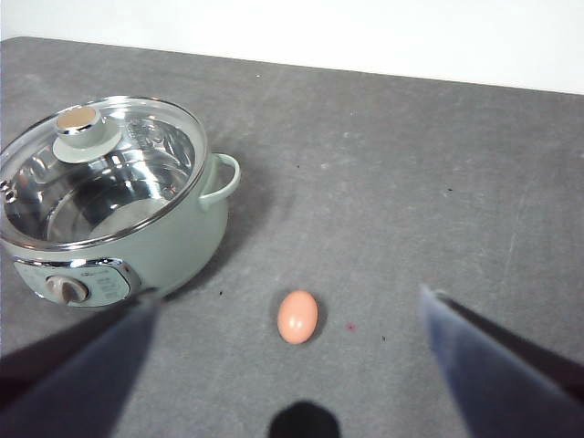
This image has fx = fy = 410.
How far is it from the fingertips to the egg, in centimetres?
approx. 30.8 cm

